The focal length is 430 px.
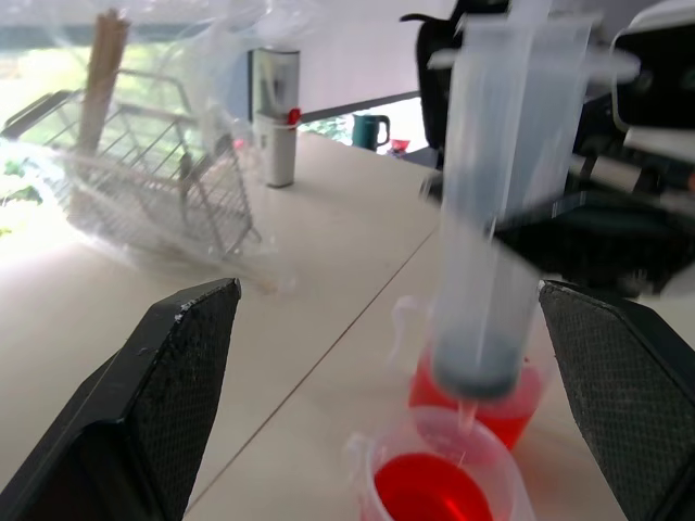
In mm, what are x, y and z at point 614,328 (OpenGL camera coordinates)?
(47, -12, -74)

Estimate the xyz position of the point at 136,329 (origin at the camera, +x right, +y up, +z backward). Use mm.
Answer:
(-35, -11, -71)

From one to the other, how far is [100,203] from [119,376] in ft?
1.254

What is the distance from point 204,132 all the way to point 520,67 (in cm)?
29.9

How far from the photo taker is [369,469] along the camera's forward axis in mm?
231

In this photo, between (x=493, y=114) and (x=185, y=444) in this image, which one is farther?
(x=493, y=114)

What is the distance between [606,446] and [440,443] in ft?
0.608

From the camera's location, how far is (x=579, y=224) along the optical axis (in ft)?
0.409

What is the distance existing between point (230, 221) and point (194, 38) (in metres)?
0.166

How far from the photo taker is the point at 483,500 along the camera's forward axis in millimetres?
235

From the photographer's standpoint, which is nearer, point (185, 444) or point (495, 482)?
point (185, 444)

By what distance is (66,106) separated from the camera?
0.365 m

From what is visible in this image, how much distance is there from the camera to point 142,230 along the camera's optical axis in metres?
0.387

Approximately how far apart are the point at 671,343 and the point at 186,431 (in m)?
0.079

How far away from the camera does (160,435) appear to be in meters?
0.063

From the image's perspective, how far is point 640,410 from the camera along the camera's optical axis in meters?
0.067

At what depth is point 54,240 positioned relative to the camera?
465 millimetres

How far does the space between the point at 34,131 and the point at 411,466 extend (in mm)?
415

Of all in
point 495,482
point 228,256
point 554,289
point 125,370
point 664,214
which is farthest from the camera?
point 228,256

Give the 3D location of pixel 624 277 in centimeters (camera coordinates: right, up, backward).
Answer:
(9.1, -0.5, -13.8)

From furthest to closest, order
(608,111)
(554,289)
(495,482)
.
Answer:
1. (495,482)
2. (608,111)
3. (554,289)

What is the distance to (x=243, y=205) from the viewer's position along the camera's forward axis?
1.465 ft
